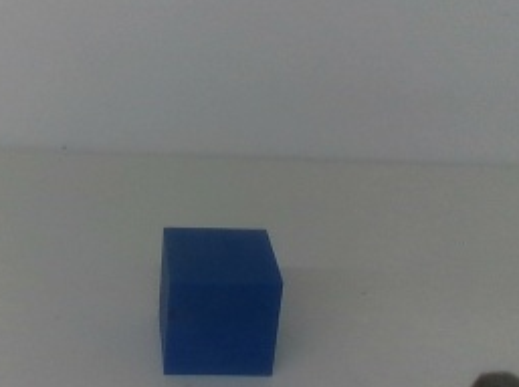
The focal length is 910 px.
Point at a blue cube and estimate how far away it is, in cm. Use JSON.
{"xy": [219, 285], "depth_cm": 38.6}
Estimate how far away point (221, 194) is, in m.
0.58
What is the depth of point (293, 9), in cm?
58.8
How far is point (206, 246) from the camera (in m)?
0.42
